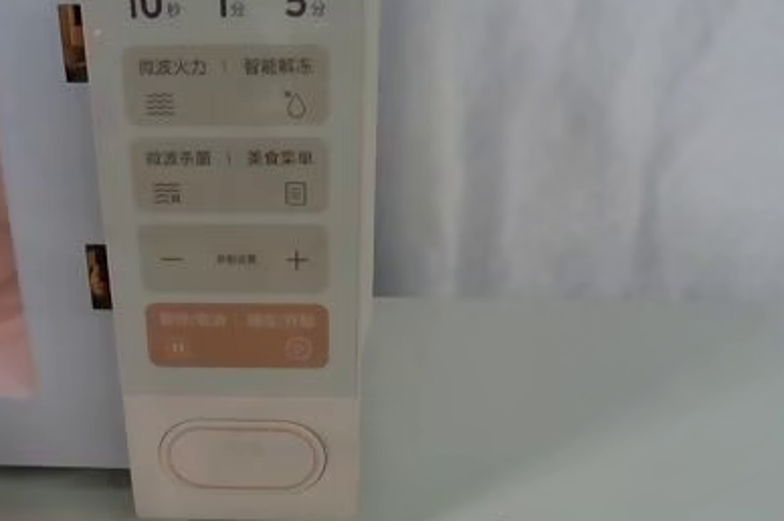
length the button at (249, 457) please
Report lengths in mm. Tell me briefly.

I'd say 56 millimetres.

